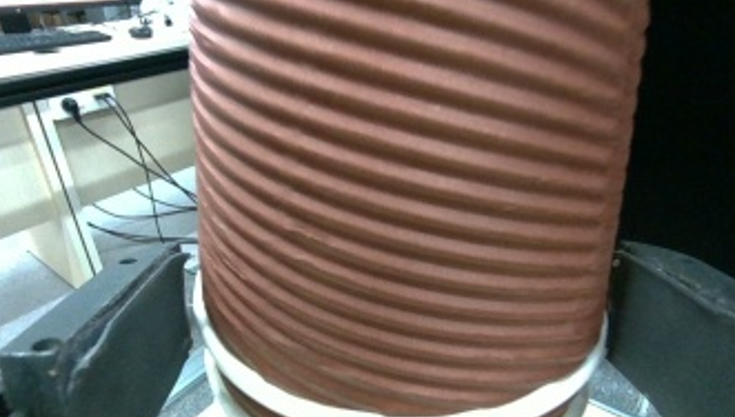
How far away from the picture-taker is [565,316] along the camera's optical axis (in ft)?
0.210

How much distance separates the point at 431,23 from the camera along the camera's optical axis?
4.9 cm

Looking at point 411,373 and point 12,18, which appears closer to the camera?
point 411,373

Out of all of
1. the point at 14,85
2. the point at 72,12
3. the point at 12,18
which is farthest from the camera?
the point at 72,12

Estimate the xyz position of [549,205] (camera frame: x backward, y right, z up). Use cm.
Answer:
(-5.7, 2.2, 0.0)

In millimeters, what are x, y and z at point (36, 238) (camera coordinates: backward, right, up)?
(-1578, -1106, -100)

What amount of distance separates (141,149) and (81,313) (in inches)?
59.64

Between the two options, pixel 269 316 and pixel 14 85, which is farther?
pixel 14 85

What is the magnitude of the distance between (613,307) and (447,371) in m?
0.045

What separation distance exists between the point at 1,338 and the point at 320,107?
1705mm

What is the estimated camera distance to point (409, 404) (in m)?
0.061

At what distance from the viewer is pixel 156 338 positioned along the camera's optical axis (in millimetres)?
81

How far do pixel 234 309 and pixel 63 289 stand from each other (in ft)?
5.879

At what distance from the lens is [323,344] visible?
0.060 meters

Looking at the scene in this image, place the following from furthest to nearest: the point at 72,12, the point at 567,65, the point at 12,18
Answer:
the point at 72,12
the point at 12,18
the point at 567,65

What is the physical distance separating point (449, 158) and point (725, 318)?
48 mm

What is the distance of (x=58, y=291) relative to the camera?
153.0 cm

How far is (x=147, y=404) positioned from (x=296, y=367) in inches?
1.28

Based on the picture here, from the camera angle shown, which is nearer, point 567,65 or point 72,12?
point 567,65

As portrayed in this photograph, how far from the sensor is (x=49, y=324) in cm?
6.3

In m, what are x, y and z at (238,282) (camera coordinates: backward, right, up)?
(-0.065, -0.017, -0.010)

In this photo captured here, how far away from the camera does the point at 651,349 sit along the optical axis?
7.9cm

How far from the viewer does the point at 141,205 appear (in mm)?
1945
